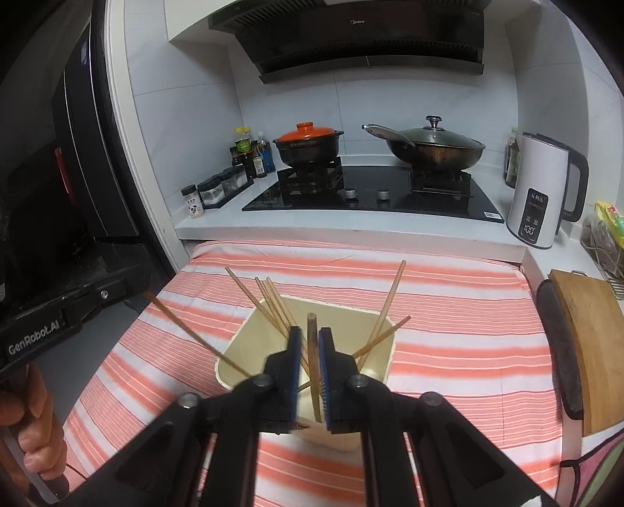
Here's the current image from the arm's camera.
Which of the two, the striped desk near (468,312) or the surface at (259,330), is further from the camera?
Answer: striped desk near (468,312)
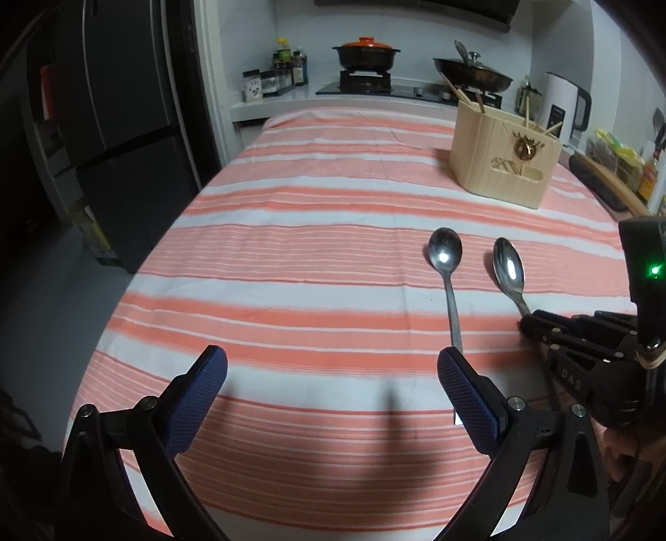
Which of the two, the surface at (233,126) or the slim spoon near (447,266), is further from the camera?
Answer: surface at (233,126)
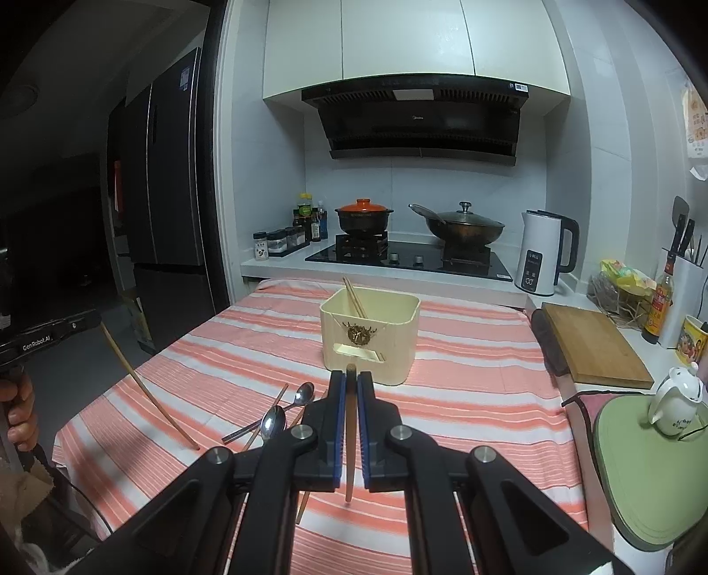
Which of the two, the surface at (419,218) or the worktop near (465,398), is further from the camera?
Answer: surface at (419,218)
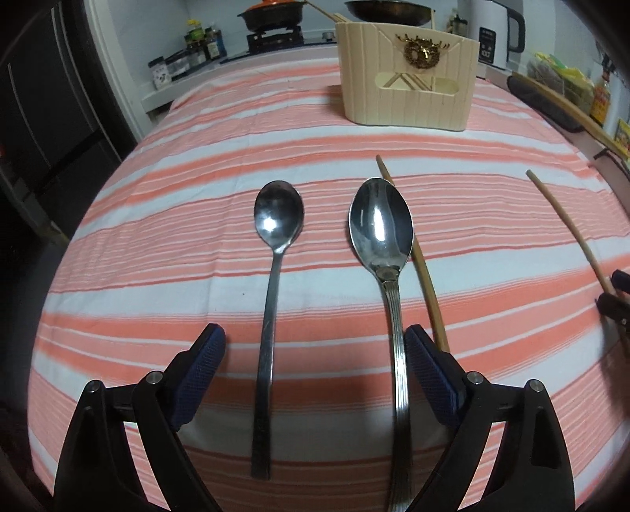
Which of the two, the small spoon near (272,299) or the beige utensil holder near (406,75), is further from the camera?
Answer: beige utensil holder
